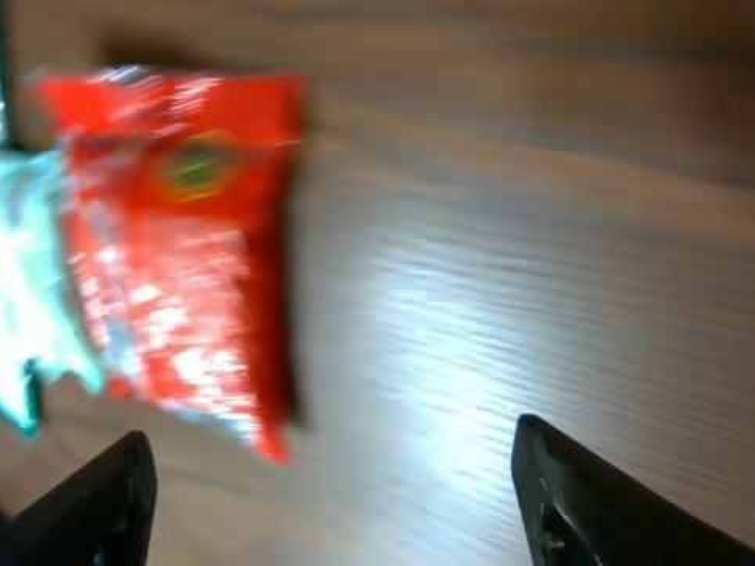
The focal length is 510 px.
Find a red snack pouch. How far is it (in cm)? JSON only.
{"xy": [180, 139], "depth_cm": 19.7}
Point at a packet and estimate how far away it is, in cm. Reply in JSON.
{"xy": [22, 337], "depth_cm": 29.8}
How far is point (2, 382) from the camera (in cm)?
35.1
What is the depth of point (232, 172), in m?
0.186
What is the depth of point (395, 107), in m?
0.169
